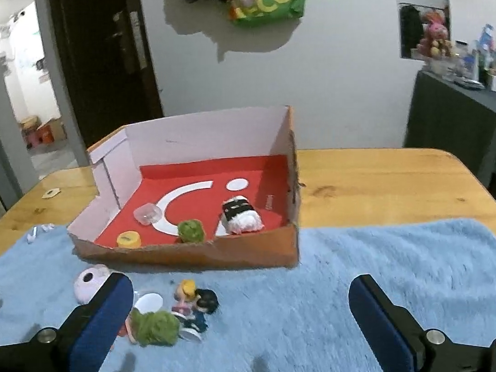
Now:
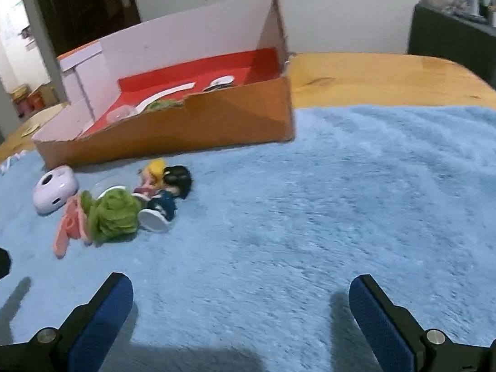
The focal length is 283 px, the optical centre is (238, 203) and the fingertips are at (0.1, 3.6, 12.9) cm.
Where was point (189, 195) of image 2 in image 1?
[216, 312]
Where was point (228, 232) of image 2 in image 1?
[245, 347]
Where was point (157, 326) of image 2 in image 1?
out of view
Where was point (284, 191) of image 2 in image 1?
[288, 316]
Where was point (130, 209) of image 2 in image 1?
[173, 328]
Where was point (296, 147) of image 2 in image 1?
[299, 275]
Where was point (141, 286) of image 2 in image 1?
out of view
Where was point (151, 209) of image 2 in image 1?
[189, 328]
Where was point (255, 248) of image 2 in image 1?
[265, 361]
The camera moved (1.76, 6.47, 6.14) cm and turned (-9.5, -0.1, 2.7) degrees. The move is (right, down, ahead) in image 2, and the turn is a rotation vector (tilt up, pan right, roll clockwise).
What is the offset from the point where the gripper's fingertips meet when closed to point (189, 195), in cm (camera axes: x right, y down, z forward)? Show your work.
Match in image 1: (216, 312)
Lens distortion: too large to triangulate
Depth ≈ 19.5 cm
Right of the camera = (x - centre x) × depth / focal length = (189 - 238) × 19.5 / 283 = -3.4 cm
Down from the camera = (y - centre y) × depth / focal length = (195 - 203) × 19.5 / 283 = -0.6 cm
Offset = (right, down, depth) - fingertips = (-3.4, -0.6, 19.5) - (0.1, 3.6, 12.9) = (-3.5, -4.2, 6.6) cm
If I closed now, would that point be between the fingertips? no
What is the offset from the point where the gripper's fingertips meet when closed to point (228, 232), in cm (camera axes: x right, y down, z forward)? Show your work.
Match in image 1: (245, 347)
Lens distortion: too large to triangulate
Depth ≈ 16.6 cm
Right of the camera = (x - centre x) × depth / focal length = (228 - 238) × 16.6 / 283 = -0.6 cm
Down from the camera = (y - centre y) × depth / focal length = (232 - 203) × 16.6 / 283 = 1.7 cm
Offset = (right, down, depth) - fingertips = (-0.6, 1.7, 16.6) - (0.1, 3.6, 12.9) = (-0.7, -1.9, 3.7) cm
If I closed now, would that point be between the fingertips? no
